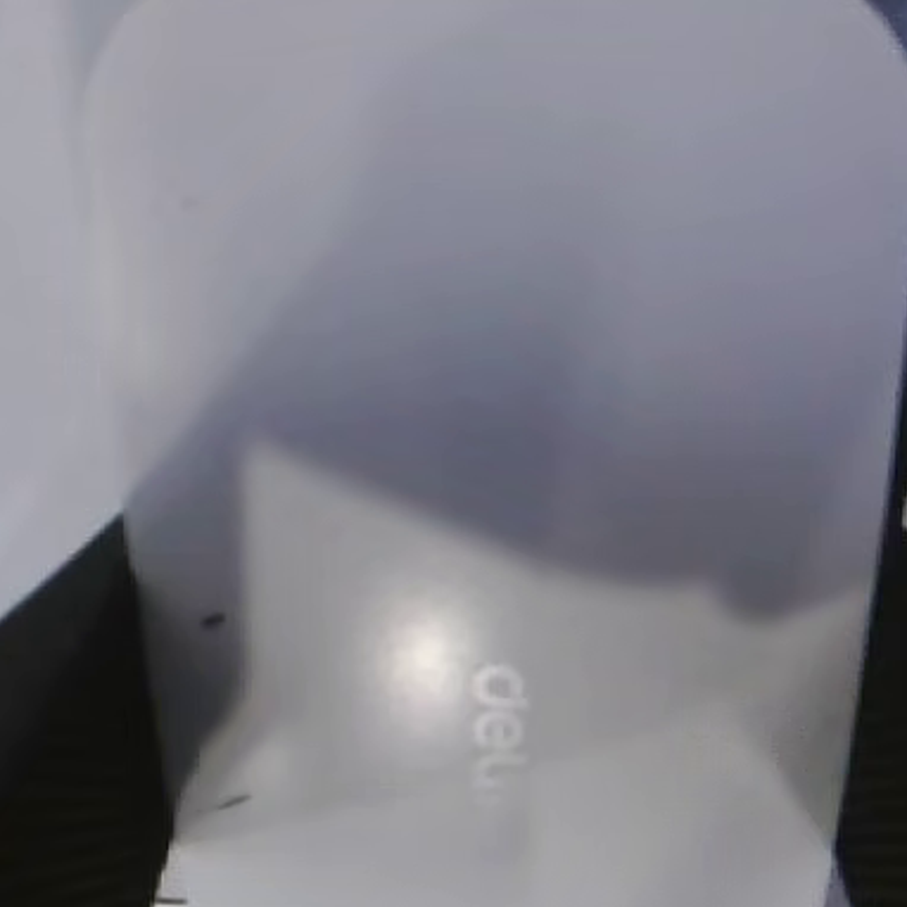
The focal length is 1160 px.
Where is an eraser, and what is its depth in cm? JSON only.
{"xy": [504, 430], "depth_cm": 9.7}
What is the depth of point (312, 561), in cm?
10.0
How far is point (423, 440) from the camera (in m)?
0.097
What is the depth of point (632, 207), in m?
0.091
